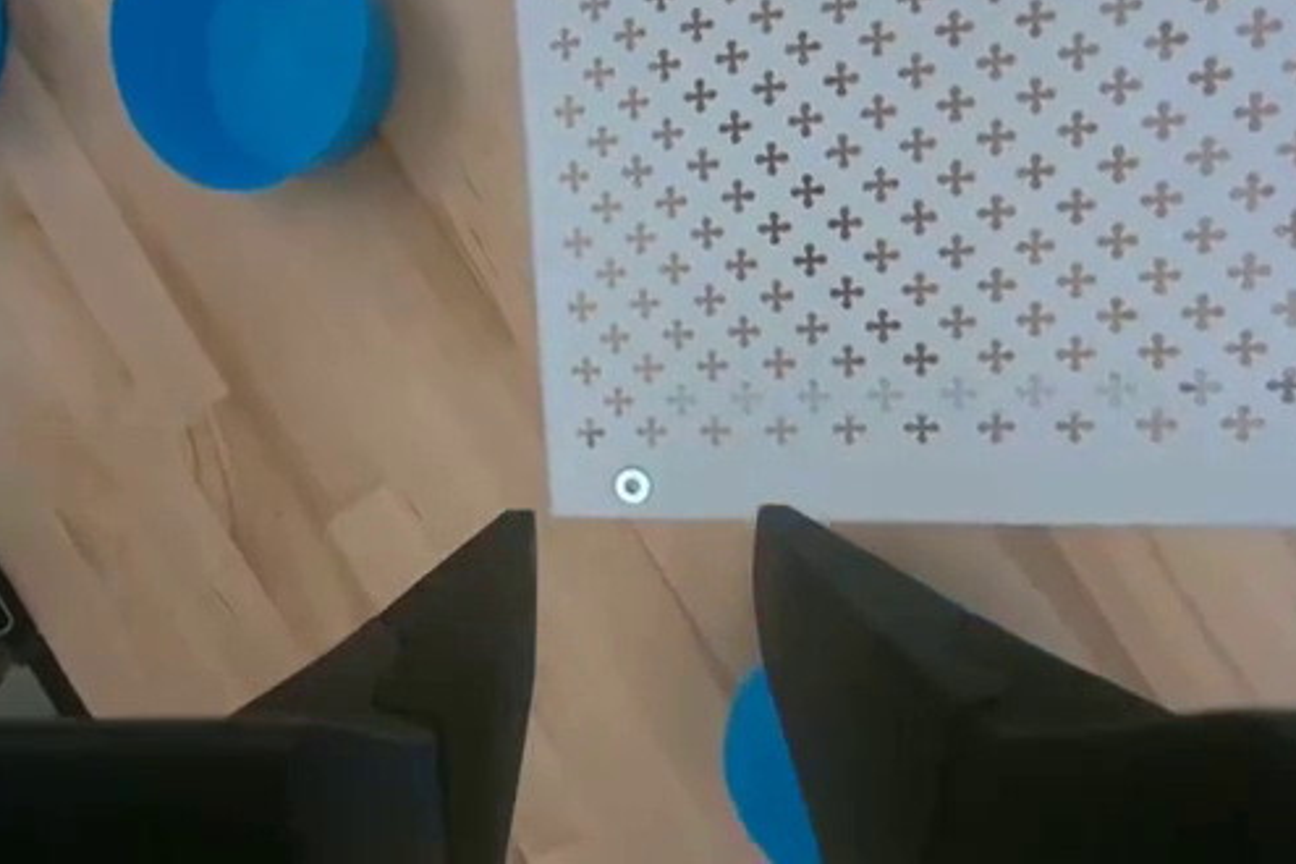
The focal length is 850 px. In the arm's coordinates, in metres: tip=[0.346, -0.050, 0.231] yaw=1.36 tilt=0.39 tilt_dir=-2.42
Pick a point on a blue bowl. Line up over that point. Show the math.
Blue bowl: pixel (255, 51)
Spot straight below the gripper: (747, 422)
Error right in the image ≈ -0.234 m
Error up in the image ≈ 0.137 m
Image right, in the arm's axes = (cos(yaw), sin(yaw)) = (cos(1.36), sin(1.36)) = (0.209, 0.978)
Image up, in the arm's axes = (-sin(yaw), cos(yaw)) = (-0.978, 0.209)
Move = error right × image right + error up × image up = -0.234 × (0.209, 0.978) + 0.137 × (-0.978, 0.209) = (-0.183, -0.200) m
Goal = tip + move = (0.346, -0.050) + (-0.183, -0.200) = (0.163, -0.250) m
Distance to move = √((-0.183)² + (-0.200)²) = 0.271 m
Lined up before the move (within 0.02 m)? 0.271 ≥ 0.02, so no
